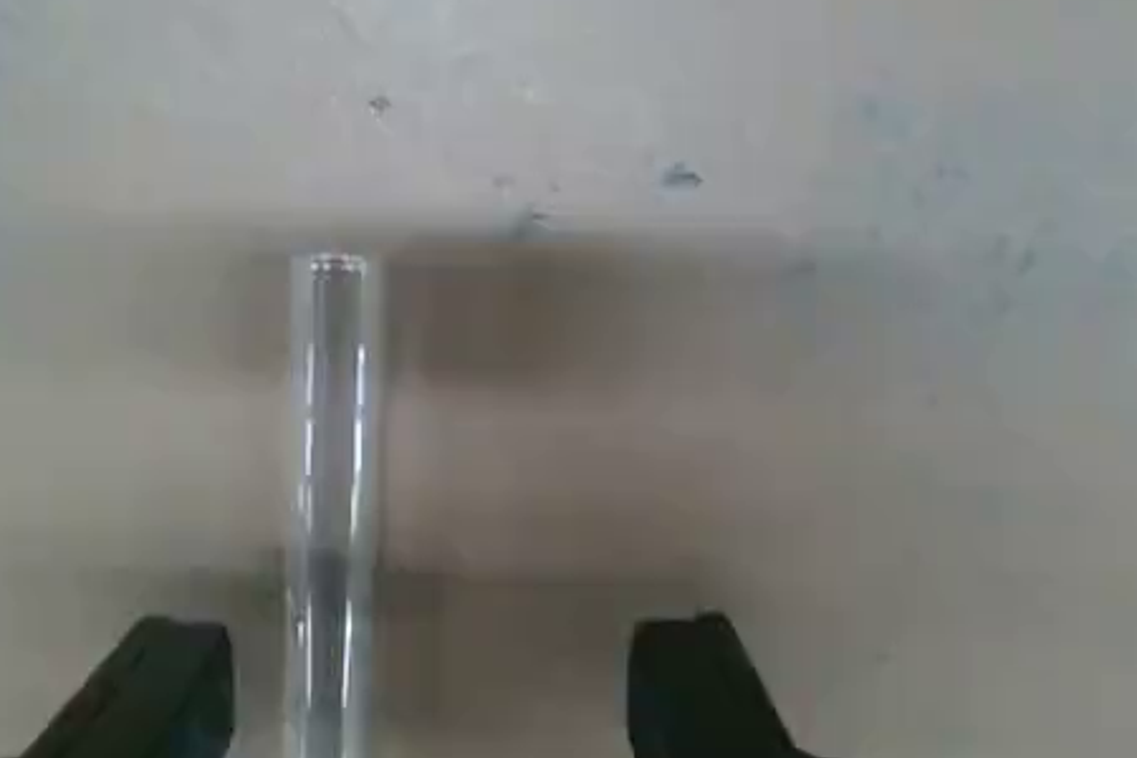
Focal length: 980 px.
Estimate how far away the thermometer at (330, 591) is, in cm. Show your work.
True size ≈ 1.8 cm
Edges: (286, 590), (371, 592)
Apparent size = √((371 - 286)² + (592 - 590)²) = 85 px
Depth = focal length · true size / apparent size = 980 · 1.8 / 85 = 20.8 cm
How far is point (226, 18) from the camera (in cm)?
19.0
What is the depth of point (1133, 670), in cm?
21.5
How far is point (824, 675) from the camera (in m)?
0.213
